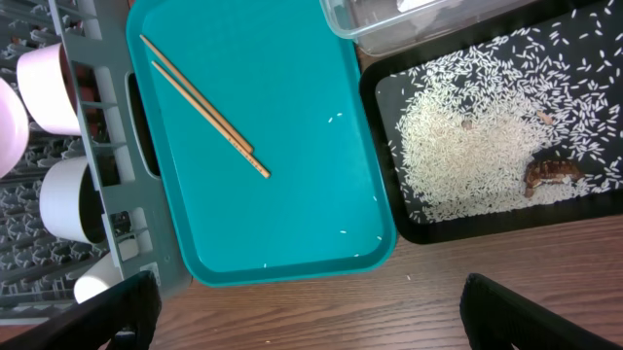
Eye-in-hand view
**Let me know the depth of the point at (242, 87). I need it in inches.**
15.7 inches.

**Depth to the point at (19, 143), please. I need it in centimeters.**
41.2 centimeters.

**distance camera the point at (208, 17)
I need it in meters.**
0.405 meters.

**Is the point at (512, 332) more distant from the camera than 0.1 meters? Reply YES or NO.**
NO.

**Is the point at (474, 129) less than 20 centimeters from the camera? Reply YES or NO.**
NO.

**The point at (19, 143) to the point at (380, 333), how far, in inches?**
20.5 inches.

